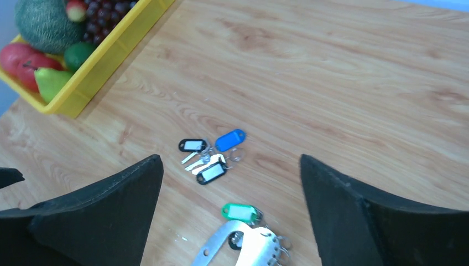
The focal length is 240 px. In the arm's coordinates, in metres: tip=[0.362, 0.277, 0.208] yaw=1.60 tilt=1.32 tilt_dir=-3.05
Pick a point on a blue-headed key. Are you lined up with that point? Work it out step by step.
Blue-headed key: at (230, 139)
Spot straight below the gripper: (262, 203)
Gap right in the image: about -0.042 m
Gap up in the image: about 0.094 m
Image right, in the arm's axes = (cos(yaw), sin(yaw)) = (cos(1.60), sin(1.60)) = (-0.029, 1.000)
Image up, in the arm's axes = (-sin(yaw), cos(yaw)) = (-1.000, -0.029)
Move = gap right * image right + gap up * image up = -0.042 * (-0.029, 1.000) + 0.094 * (-1.000, -0.029) = (-0.093, -0.045) m
Goal = tip + move = (0.362, 0.277) + (-0.093, -0.045) = (0.269, 0.232) m
Distance to move = sqrt((-0.093)^2 + (-0.045)^2) = 0.103 m
Lined up (within 0.02 m)? 0.103 >= 0.02, so no
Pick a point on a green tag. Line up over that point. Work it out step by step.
Green tag: at (241, 213)
Spot straight below the gripper: (262, 203)
Gap right in the image: about -0.027 m
Gap up in the image: about -0.011 m
Image right, in the arm's axes = (cos(yaw), sin(yaw)) = (cos(1.60), sin(1.60)) = (-0.029, 1.000)
Image up, in the arm's axes = (-sin(yaw), cos(yaw)) = (-1.000, -0.029)
Move = gap right * image right + gap up * image up = -0.027 * (-0.029, 1.000) + (-0.011) * (-1.000, -0.029) = (0.012, -0.027) m
Goal = tip + move = (0.362, 0.277) + (0.012, -0.027) = (0.374, 0.250) m
Distance to move = sqrt(0.012^2 + (-0.027)^2) = 0.030 m
Already lined up (within 0.02 m)? 0.030 >= 0.02, so no
